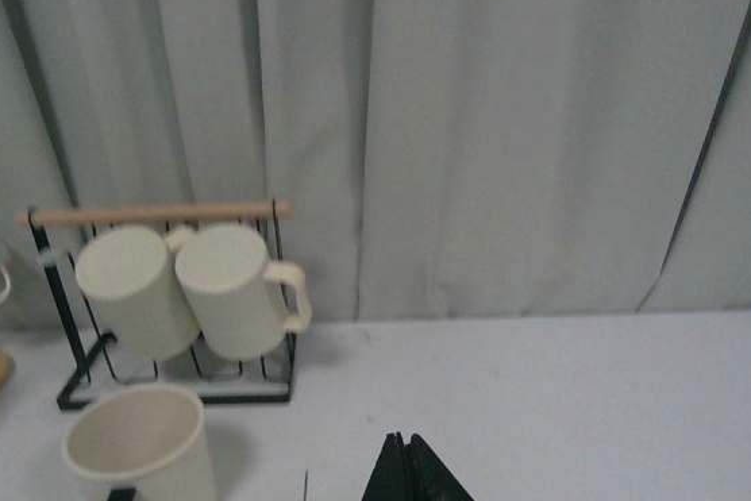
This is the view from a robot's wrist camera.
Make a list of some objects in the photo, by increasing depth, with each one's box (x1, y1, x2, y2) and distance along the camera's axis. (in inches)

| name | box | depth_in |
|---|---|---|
| white mug | [76, 226, 200, 359] | 16.6 |
| white mug | [176, 223, 312, 361] | 16.6 |
| black metal dish rack | [23, 200, 297, 411] | 22.2 |

